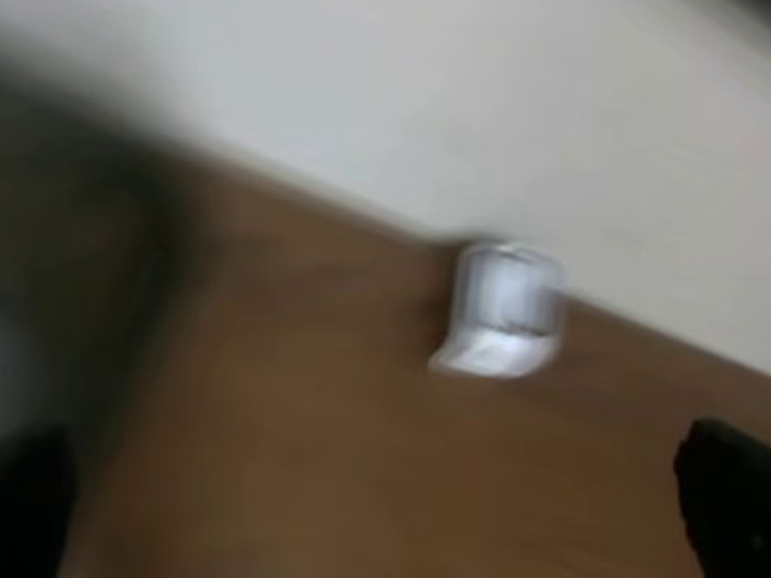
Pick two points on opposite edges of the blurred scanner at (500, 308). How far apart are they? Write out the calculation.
True size: about 14.0 cm
Edge pixels: (492, 376), (509, 243)
Size in pixels = sqrt((509 - 492)^2 + (376 - 243)^2) = 134 px
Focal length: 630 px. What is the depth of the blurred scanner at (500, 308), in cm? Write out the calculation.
Depth = focal length * true size / size in pixels = 630 * 14.0 / 134 = 65.8 cm
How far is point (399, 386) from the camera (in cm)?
62.0
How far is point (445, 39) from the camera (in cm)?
50.6
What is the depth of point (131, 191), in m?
0.583
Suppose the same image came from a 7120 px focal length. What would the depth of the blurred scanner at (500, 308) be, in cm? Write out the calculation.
Depth = focal length * true size / size in pixels = 7120 * 14.0 / 134 = 743.9 cm
